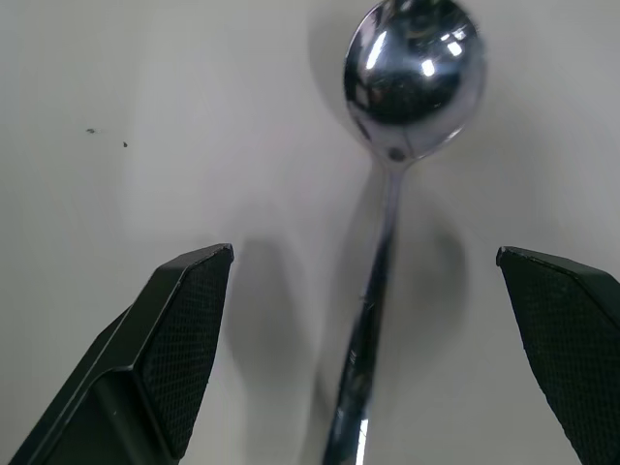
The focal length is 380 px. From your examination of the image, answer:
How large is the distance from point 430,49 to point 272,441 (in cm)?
11.1

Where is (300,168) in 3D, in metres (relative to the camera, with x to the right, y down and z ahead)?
(-0.002, -0.020, 0.119)

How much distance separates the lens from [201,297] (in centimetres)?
8.0

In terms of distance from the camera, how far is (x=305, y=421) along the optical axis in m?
0.100

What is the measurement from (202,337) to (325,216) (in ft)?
0.170

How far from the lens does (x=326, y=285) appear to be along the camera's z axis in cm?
10.9

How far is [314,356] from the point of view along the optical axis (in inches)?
4.10

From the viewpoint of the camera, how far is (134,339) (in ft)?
0.197

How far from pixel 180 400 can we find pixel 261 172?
0.071m

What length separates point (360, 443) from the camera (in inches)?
3.78

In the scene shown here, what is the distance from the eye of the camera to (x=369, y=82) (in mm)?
103

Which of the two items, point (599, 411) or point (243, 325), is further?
point (243, 325)

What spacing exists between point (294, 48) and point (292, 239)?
0.218ft

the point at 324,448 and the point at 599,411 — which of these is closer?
the point at 599,411

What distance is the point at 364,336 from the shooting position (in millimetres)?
104

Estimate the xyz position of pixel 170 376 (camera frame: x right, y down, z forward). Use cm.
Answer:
(-2.3, 2.5, 6.5)

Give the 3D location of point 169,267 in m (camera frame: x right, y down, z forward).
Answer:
(-0.027, 0.007, 0.075)

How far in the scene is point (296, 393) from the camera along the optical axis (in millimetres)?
102

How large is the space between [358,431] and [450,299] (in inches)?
1.67

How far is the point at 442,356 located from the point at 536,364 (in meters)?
0.022

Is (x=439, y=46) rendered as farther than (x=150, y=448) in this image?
Yes
